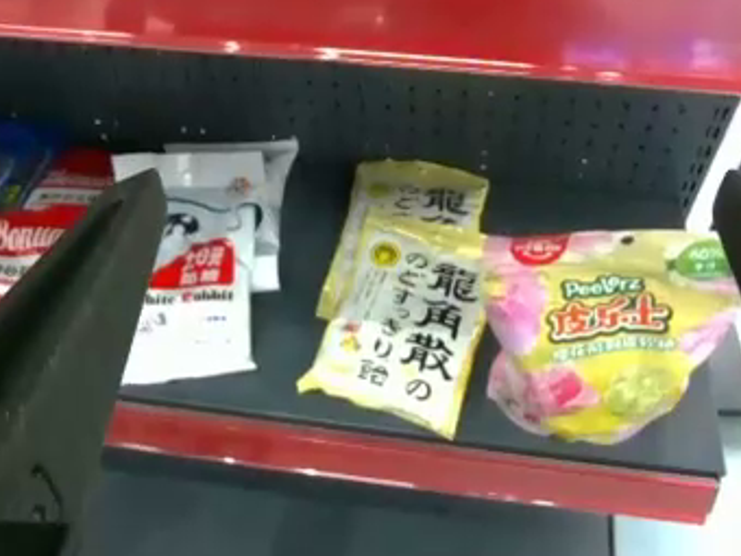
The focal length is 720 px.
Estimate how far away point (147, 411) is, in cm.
59.0
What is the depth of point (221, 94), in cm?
72.1
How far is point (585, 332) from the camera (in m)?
0.487
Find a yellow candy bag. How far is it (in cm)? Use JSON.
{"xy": [395, 354], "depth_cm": 58.8}
